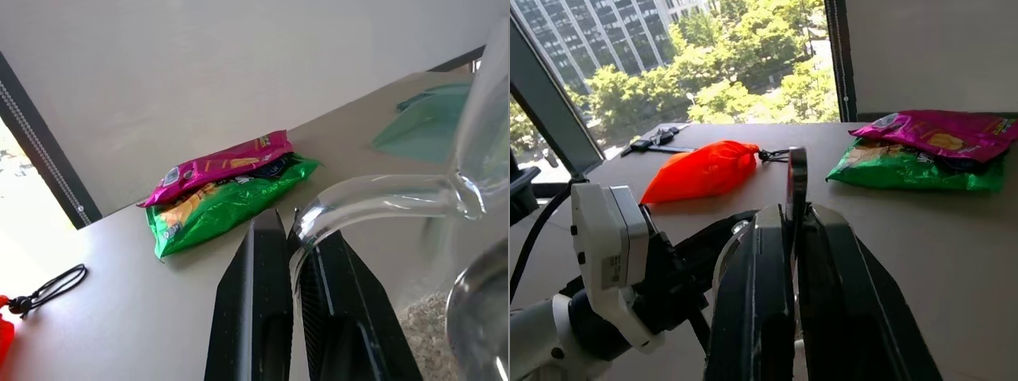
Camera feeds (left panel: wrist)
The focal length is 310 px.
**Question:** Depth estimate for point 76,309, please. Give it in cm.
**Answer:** Roughly 27.6 cm.

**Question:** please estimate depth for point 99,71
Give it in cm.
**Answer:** Its depth is about 50.1 cm.

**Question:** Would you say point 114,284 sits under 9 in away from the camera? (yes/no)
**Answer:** No

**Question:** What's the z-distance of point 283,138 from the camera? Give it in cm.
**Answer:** Maybe 41.6 cm.

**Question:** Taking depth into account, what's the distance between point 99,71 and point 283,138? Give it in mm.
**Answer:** It comes to 328 mm.

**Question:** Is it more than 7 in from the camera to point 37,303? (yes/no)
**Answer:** Yes

